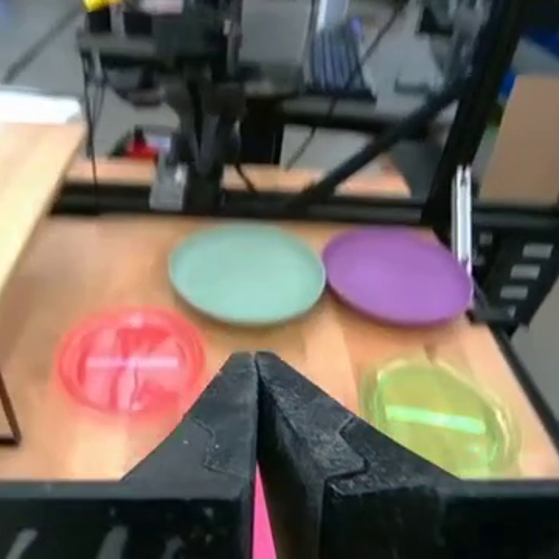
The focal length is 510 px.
The red plate seen at (129, 364) is fixed in place; which horizontal direction should the teal plate seen at (246, 272) be shifted to reach it? Format: JSON
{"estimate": "left"}
The teal plate seen at (246, 272) is the goal: which vertical direction on screen gets the red plate seen at (129, 364) there? Format: JSON
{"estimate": "up"}
if the fingers only open to 3 in, is the red plate seen at (129, 364) too wide for them? Format: JSON
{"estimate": true}
Is the teal plate seen at (246, 272) over 3 in across? Format: JSON
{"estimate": true}
